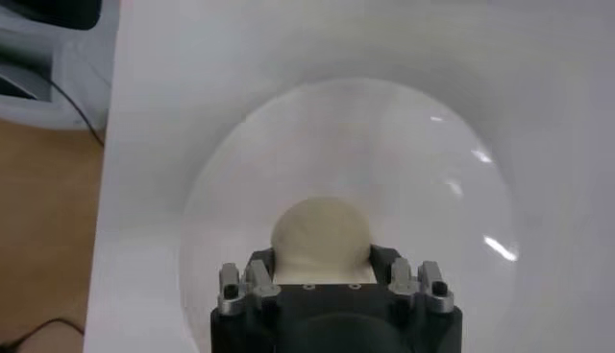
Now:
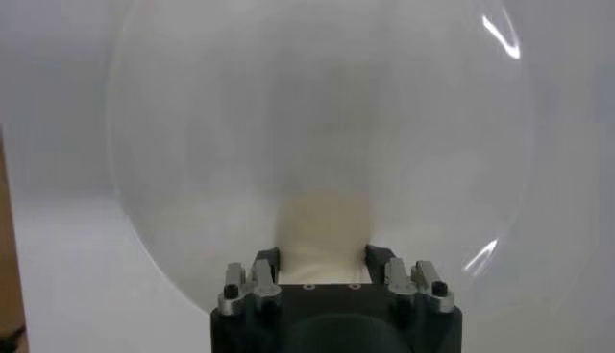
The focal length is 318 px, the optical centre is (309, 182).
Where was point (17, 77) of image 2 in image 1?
[118, 184]
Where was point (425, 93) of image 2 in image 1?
[429, 225]
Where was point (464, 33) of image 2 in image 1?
[466, 183]
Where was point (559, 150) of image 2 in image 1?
[543, 280]
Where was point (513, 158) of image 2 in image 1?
[499, 286]
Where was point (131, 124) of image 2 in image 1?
[195, 232]
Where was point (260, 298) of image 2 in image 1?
on the gripper
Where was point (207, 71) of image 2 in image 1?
[259, 195]
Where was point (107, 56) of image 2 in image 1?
[185, 174]
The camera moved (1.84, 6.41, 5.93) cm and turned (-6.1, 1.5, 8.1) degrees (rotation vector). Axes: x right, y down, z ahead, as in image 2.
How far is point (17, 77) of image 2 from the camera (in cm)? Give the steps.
In image 1: (118, 184)
Lens distortion: small
Without the rotation = (118, 184) rotated by (6.1, -1.5, -8.1) degrees = (106, 178)
Parallax in y = 178 - 77 = 101 px
Pixels from centre = 178 - 182 = -4 px
Depth = (focal length * move down - pixels from centre * move ahead) / parallax = (318 * 6.41 - (-4) * 5.93) / 101 = (2038.38 - (-23.72)) / 101 = 2062.1 / 101 = 20.4 cm
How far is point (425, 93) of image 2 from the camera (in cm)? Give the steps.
In image 1: (429, 225)
Lens distortion: small
Without the rotation = (429, 225) rotated by (6.1, -1.5, -8.1) degrees = (421, 174)
Parallax in y = 174 - 93 = 81 px
Pixels from centre = 174 - 182 = -8 px
Depth = (focal length * move down - pixels from centre * move ahead) / parallax = (318 * 6.41 - (-8) * 5.93) / 81 = (2038.38 - (-47.44)) / 81 = 2085.82 / 81 = 25.8 cm
